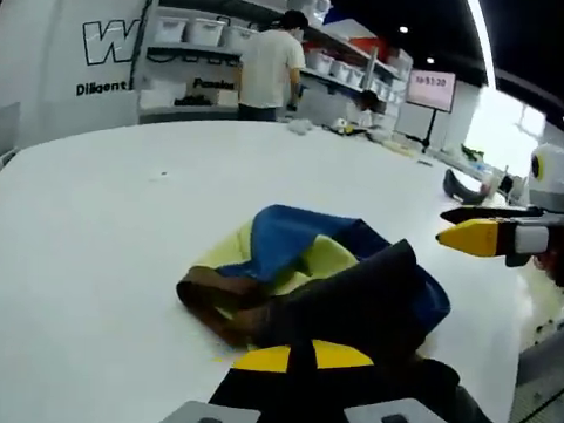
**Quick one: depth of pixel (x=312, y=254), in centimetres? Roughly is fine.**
23 cm

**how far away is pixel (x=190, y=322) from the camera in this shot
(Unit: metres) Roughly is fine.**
0.17 m

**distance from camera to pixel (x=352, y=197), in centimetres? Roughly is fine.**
47 cm

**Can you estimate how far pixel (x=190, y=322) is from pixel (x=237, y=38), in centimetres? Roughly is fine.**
242 cm

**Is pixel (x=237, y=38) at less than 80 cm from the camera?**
no

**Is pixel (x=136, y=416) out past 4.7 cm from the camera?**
yes

